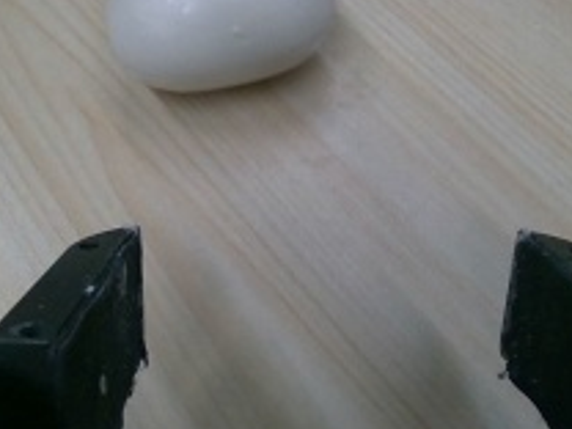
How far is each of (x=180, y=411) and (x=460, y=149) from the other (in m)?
0.087

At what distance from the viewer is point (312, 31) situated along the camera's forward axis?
0.432 feet

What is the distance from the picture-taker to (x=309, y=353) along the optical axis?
0.410 ft

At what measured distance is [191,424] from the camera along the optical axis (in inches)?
4.68

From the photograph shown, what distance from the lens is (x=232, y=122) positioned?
146mm

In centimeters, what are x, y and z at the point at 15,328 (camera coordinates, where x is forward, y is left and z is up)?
(6.5, 3.0, -1.3)

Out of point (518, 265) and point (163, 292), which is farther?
point (163, 292)

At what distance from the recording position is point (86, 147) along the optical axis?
14.2 centimetres

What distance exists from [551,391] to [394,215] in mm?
60

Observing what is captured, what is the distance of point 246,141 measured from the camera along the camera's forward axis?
5.66 inches

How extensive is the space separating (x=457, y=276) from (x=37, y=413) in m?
0.094

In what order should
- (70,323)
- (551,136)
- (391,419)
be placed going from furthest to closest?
(551,136) > (391,419) > (70,323)

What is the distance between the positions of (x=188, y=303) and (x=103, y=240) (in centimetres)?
4.4

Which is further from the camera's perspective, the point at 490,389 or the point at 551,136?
the point at 551,136

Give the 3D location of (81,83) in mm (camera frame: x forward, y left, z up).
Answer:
(149, 52, 33)

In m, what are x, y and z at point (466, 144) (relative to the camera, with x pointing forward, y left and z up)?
(0.145, -0.043, 0.017)

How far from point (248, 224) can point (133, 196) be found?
28 mm

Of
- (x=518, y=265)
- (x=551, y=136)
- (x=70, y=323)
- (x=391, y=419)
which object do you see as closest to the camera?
(x=70, y=323)

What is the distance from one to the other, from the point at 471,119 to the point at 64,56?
0.104m

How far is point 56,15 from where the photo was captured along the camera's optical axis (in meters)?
0.157

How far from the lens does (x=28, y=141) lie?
14.3 centimetres

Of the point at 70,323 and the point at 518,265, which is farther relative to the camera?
the point at 518,265

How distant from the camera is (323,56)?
15.3 cm
